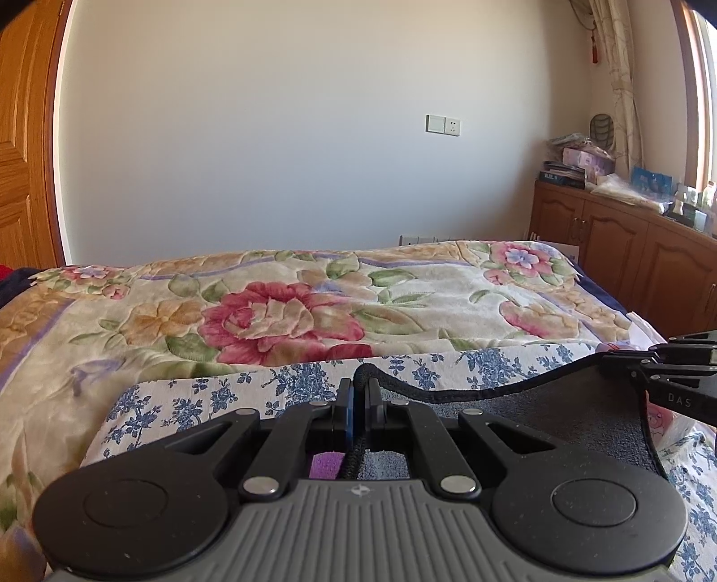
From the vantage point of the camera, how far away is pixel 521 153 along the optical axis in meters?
1.457

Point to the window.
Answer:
[699, 90]

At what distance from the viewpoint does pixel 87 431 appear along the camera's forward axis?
10.16 inches

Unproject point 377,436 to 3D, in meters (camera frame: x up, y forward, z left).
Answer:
(-0.039, 0.098, -0.005)

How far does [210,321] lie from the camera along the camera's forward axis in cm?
50.0

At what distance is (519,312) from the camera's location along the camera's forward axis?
55.9 centimetres

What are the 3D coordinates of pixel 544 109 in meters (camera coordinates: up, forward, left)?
(1.079, 1.358, -0.982)

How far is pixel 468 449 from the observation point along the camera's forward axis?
82mm

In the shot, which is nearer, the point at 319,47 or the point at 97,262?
the point at 319,47

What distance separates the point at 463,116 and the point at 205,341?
58.79 inches

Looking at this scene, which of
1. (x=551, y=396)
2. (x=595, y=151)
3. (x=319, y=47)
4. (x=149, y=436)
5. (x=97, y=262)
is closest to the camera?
(x=551, y=396)

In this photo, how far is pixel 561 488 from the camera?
5.3 centimetres

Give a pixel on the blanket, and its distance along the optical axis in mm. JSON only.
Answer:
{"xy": [278, 313], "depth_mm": 537}

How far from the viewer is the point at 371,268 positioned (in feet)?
2.314

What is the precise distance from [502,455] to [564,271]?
0.868 meters

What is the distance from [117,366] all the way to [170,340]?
0.313ft

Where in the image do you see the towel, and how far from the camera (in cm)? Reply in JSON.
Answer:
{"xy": [559, 423], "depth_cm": 19.1}

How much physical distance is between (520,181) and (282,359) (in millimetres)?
1625

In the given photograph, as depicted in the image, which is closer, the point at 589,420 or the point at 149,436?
the point at 589,420

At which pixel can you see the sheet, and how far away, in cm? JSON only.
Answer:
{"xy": [188, 398], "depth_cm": 31.4}

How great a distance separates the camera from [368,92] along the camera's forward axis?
1.228m
